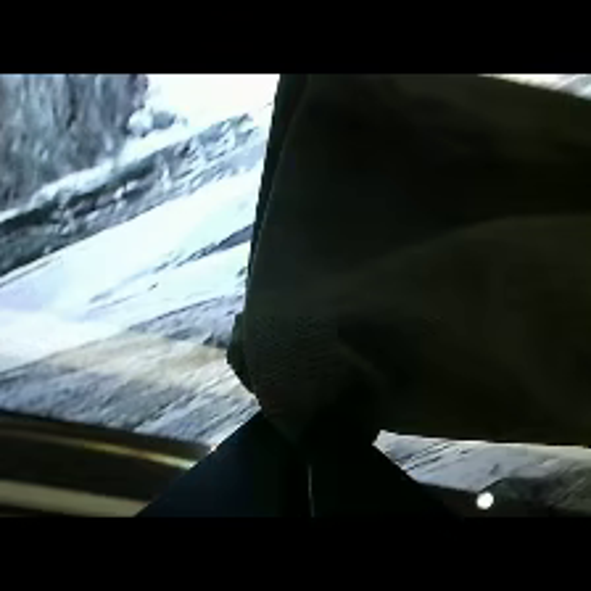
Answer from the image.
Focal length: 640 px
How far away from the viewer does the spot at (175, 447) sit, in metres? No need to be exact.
0.32 m.

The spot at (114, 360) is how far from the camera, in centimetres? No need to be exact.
30 cm.

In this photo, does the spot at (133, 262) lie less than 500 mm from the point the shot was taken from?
Yes.

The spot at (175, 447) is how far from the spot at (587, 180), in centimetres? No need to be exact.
23 cm.

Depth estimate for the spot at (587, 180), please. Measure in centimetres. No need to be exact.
28 cm.

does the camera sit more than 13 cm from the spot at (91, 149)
Yes.

